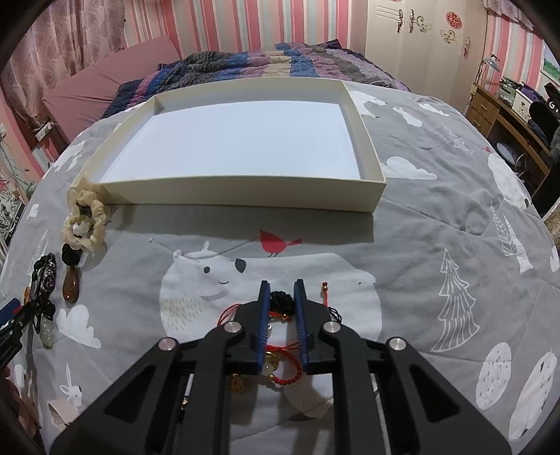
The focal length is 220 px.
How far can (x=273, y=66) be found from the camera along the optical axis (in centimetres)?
112.0

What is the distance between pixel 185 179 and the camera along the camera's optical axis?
14.8 cm

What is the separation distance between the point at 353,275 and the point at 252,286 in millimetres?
67

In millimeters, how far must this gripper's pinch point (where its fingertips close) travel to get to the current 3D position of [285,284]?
6

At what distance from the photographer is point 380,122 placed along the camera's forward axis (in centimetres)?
24.6

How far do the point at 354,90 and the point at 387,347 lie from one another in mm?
405

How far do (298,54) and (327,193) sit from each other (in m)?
1.935

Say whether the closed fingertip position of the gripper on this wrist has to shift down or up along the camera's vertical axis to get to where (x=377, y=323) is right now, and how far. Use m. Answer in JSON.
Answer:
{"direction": "down", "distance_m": 0.022}

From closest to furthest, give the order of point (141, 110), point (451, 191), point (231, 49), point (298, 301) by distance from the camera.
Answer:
point (298, 301), point (451, 191), point (141, 110), point (231, 49)

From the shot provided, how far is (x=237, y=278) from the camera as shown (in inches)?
5.38

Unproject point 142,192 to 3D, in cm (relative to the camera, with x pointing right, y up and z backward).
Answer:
(-12.4, 3.4, -16.2)

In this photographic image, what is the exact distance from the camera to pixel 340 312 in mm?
122

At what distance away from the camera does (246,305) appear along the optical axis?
0.093 metres

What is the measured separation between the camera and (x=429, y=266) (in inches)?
5.26

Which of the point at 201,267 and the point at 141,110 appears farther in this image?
the point at 141,110

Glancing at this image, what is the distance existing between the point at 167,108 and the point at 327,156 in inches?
12.05

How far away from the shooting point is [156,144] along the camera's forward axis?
0.786 ft

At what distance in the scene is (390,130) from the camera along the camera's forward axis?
236 millimetres

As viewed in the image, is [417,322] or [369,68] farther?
[369,68]

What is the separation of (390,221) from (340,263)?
6.0cm

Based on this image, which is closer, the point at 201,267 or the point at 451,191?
the point at 201,267

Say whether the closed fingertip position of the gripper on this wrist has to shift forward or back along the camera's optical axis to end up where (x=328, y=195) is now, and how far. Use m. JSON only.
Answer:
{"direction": "forward", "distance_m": 0.023}

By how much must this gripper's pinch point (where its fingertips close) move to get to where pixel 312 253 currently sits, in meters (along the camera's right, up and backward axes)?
(0.021, 0.021, -0.016)

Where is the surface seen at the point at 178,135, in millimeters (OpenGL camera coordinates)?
(-137, 127, -246)

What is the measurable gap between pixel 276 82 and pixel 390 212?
0.261 meters

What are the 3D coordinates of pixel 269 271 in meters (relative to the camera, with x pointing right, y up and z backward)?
(-0.007, -0.027, -0.139)

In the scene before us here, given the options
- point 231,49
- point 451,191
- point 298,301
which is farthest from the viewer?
point 231,49
